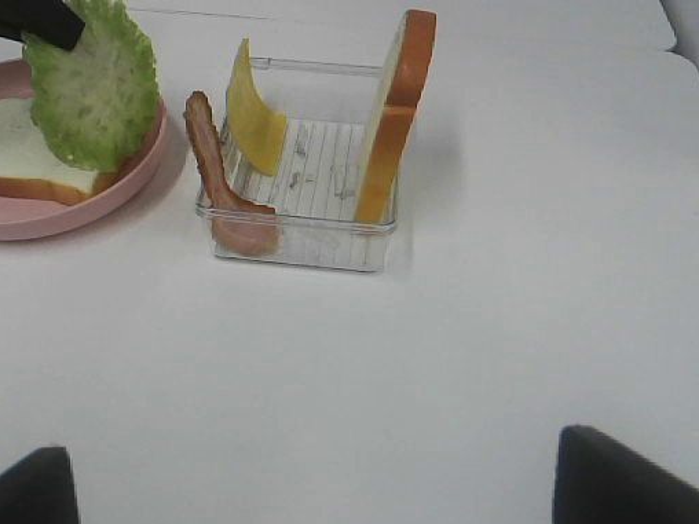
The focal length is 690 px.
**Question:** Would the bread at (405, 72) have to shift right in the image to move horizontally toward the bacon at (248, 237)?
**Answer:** no

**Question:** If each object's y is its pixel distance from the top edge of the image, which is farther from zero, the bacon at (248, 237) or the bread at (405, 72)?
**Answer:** the bacon

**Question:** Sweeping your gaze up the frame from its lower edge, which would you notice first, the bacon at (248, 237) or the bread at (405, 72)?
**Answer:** the bacon

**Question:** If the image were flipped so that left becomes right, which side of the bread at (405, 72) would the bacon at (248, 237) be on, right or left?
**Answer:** right

